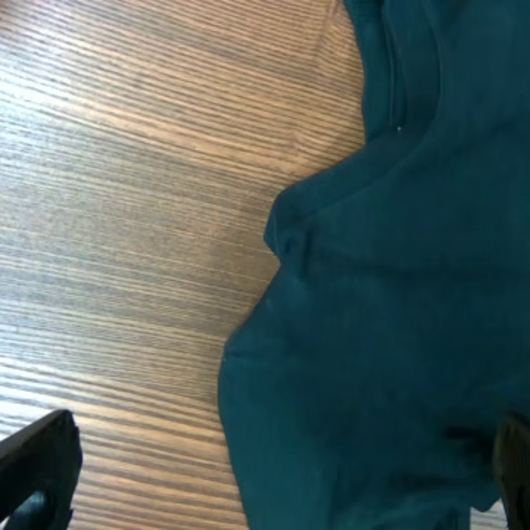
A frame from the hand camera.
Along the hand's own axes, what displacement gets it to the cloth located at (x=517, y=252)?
12.4cm to the right; 3.6cm down; 16.6cm forward
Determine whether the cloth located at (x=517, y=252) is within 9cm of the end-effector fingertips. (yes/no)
no
